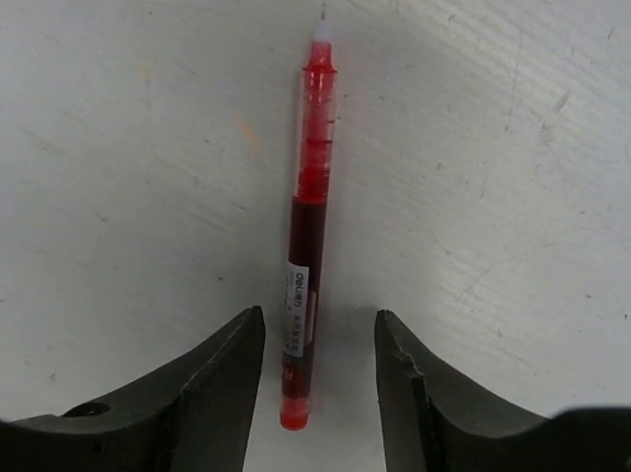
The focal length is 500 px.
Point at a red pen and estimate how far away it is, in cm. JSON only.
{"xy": [309, 203], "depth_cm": 13.3}
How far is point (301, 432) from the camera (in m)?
0.170
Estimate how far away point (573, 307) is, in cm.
14.9
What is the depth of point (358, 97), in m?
0.129
